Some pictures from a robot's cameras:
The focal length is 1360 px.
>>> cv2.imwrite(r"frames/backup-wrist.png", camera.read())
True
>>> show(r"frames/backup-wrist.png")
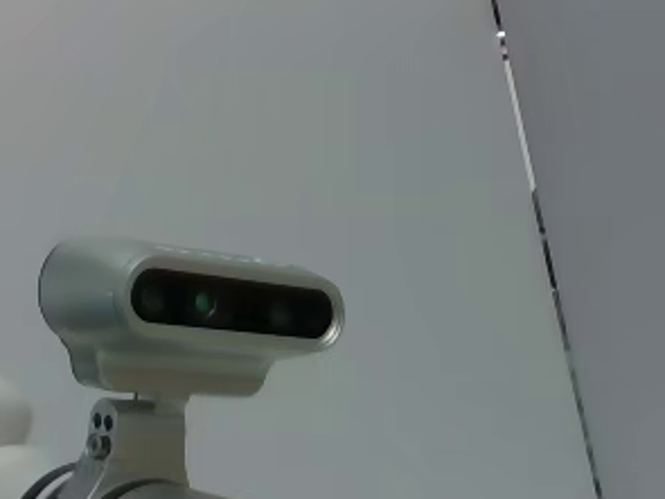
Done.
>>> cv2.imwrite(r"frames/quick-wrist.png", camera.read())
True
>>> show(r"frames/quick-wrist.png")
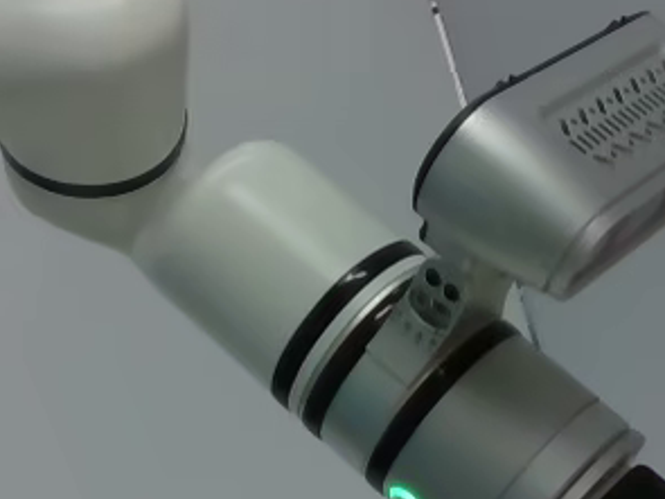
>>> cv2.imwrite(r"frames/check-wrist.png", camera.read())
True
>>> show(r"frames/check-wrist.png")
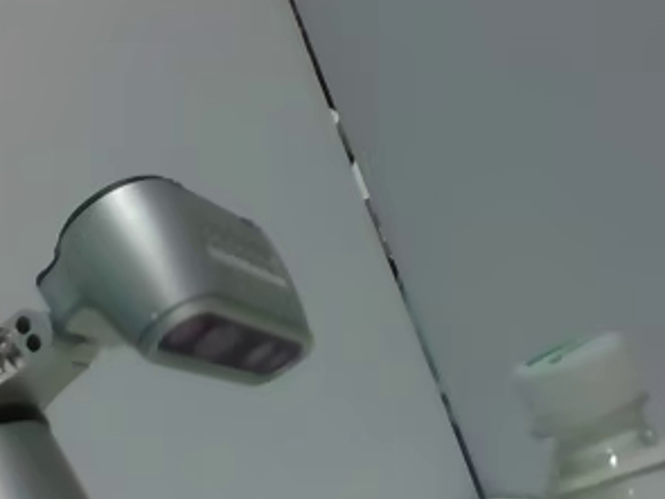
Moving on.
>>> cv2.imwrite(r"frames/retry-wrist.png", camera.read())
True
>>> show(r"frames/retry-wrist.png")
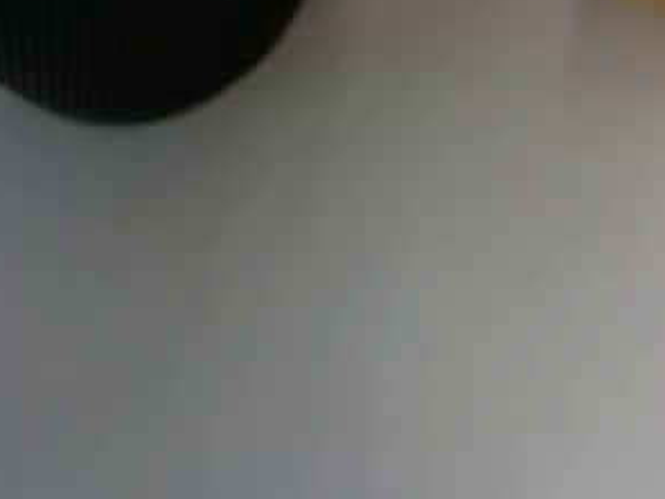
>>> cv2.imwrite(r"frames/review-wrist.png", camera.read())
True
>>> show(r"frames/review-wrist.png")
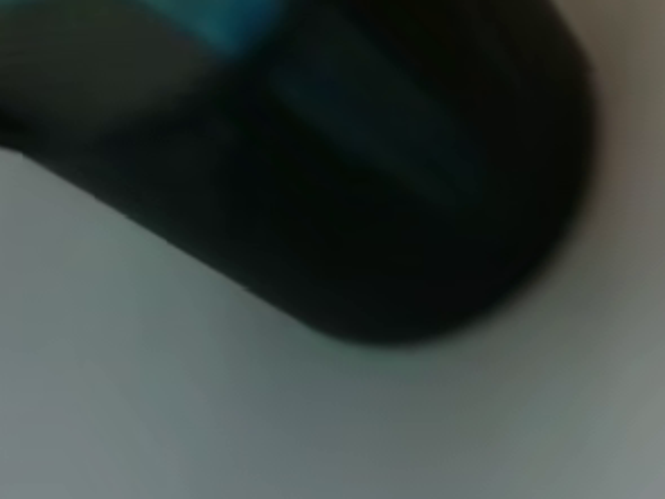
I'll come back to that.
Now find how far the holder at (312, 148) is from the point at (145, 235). 10.1 cm
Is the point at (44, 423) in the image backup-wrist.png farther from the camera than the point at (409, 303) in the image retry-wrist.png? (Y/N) Y
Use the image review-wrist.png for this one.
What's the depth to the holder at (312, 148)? 19.9 cm
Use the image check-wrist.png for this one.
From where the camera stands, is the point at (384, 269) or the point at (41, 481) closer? the point at (41, 481)
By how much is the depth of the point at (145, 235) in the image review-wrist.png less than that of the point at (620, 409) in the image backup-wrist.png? 63.2 cm
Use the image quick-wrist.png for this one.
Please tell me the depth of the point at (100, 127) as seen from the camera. 39.8 cm
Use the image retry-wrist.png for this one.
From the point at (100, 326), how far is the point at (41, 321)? 1.3 cm
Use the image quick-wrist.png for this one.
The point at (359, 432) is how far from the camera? 38.4 cm
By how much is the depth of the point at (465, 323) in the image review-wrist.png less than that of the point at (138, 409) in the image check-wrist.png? 63.0 cm
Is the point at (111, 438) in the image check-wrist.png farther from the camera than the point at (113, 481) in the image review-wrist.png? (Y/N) Y
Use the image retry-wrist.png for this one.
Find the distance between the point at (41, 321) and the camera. 26.8 cm
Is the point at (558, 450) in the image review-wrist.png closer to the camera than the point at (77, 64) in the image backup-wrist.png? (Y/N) Y
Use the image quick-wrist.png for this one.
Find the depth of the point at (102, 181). 41.3 cm
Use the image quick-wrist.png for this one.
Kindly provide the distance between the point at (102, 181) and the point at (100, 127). 2.1 cm
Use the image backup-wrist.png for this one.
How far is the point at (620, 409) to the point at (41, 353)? 38.7 cm
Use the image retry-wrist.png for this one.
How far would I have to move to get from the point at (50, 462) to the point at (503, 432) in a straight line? 8.9 cm
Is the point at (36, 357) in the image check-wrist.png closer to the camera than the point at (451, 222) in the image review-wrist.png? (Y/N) N
